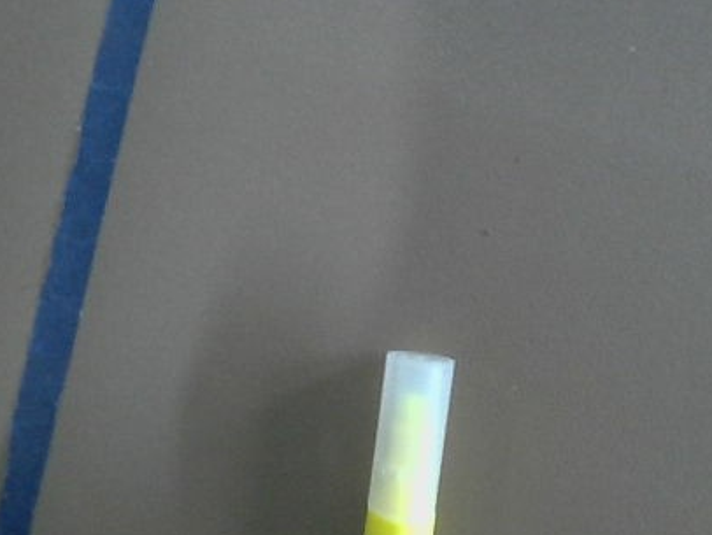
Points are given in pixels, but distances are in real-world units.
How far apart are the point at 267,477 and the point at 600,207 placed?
0.10 m

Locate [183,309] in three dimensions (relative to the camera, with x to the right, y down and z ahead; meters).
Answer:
(-0.040, 0.010, 0.194)

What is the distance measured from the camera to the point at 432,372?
0.18m

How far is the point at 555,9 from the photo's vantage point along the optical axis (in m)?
0.19

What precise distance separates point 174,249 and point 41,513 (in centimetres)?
6.9

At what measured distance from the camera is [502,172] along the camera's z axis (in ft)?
0.62

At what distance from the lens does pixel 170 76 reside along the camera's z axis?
0.633 ft

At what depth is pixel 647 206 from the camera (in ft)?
0.62

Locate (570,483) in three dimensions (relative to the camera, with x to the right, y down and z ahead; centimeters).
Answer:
(5.1, 5.1, 19.0)

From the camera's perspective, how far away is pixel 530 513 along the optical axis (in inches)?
7.50

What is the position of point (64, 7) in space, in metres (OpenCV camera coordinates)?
(-0.068, -0.060, 0.194)

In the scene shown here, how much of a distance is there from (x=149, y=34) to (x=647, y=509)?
16.3 cm

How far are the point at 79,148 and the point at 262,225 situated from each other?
0.05 m

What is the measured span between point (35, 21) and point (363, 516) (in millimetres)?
139

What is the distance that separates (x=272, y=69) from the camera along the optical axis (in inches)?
7.55

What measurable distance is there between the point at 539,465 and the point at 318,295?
0.07 m

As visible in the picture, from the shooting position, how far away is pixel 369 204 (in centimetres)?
19.1

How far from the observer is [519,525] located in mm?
191
